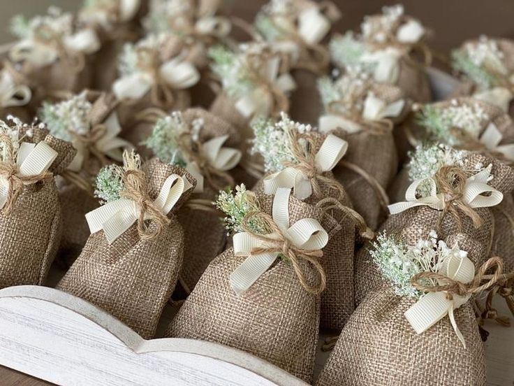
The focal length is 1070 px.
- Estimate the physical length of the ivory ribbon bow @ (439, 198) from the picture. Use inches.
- ~2.5 in
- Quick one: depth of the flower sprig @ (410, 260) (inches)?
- ~21.9 in
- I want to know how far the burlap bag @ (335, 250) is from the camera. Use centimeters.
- ~60.8 cm
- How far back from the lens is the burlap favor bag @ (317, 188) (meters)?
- ~0.605 m
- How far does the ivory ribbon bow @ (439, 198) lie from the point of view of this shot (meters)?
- ~0.596 m
